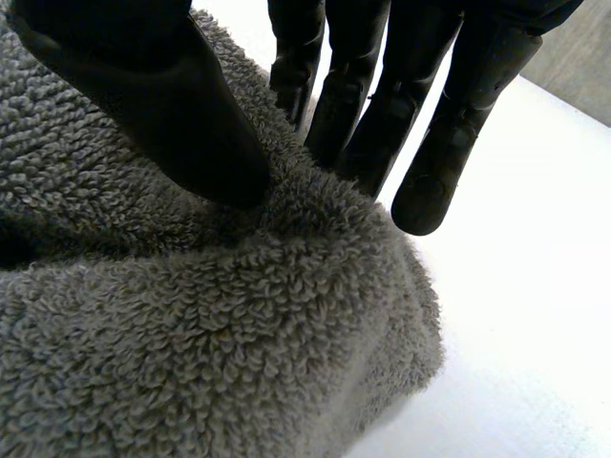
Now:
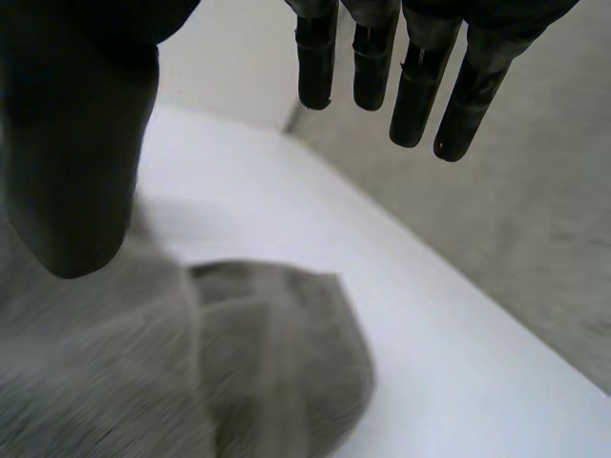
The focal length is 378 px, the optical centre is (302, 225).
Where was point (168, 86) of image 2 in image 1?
out of view
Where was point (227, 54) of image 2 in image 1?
out of view
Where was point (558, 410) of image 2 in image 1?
out of view
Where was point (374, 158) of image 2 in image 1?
out of view
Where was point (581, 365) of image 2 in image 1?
out of view
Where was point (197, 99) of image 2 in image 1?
out of view
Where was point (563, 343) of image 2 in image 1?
out of view
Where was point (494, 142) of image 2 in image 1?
out of view
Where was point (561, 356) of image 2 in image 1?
out of view
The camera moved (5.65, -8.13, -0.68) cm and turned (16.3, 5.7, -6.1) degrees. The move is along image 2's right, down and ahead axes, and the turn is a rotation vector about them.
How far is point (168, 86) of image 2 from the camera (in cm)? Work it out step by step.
In image 1: out of view, so can't triangulate
Depth by eye ≈ 74.4 cm
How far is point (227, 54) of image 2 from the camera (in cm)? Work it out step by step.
In image 1: out of view, so can't triangulate
Depth by eye ≈ 77.9 cm
